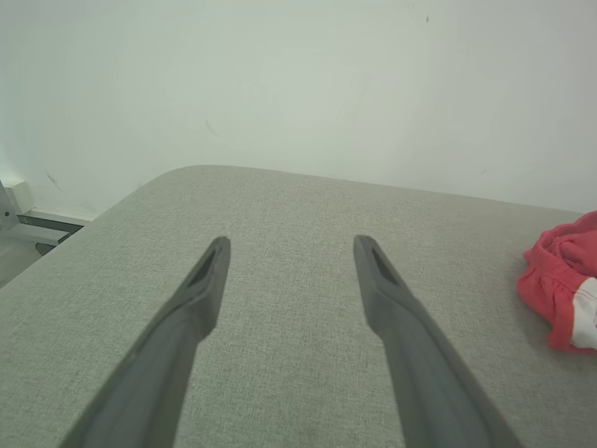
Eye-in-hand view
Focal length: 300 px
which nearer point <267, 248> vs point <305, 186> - point <267, 248>
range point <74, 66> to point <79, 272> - 594 mm
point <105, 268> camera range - 283 mm
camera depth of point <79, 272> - 278 mm
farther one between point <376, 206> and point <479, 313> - point <376, 206>
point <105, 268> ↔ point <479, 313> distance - 341 mm
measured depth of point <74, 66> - 636 mm
